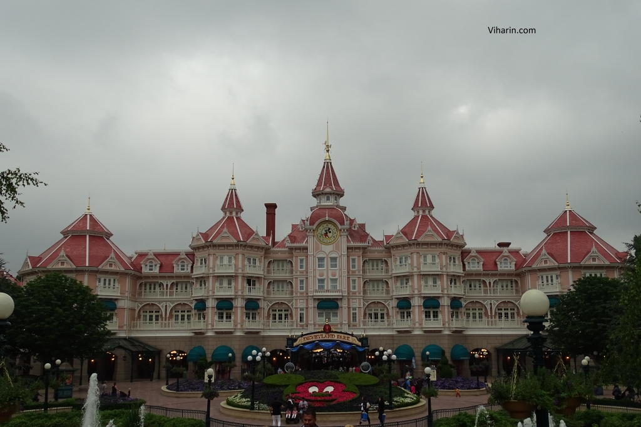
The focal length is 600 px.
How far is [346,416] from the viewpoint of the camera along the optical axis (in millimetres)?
34500

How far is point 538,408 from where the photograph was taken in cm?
1298

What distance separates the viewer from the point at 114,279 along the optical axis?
63406 mm

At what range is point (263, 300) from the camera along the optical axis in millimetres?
64438

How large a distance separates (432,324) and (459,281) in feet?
19.9

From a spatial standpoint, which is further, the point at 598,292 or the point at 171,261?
the point at 171,261

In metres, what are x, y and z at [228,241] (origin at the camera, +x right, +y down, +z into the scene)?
(-9.64, 2.90, 62.81)

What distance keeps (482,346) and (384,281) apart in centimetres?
1222

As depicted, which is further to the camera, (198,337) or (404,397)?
(198,337)

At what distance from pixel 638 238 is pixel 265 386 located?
26989 millimetres

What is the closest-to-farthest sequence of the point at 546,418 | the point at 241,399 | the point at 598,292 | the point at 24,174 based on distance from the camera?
the point at 546,418 → the point at 24,174 → the point at 241,399 → the point at 598,292

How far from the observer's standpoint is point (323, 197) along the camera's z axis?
67.2 metres

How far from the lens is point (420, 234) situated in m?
63.6

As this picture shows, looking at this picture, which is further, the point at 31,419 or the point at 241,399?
the point at 241,399

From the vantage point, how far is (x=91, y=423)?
90.1 feet

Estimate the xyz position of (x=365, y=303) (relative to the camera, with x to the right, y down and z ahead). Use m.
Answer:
(4.89, 9.71, 64.38)

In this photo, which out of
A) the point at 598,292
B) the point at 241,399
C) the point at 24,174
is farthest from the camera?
the point at 598,292

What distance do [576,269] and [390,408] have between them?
111 ft

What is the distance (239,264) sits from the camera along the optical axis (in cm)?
6284

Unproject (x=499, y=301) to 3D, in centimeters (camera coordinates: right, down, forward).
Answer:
(1994, 982, 6644)

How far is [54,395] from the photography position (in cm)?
4512

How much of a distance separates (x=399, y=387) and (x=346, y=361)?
1579 cm

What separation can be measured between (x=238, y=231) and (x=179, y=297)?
10.5m
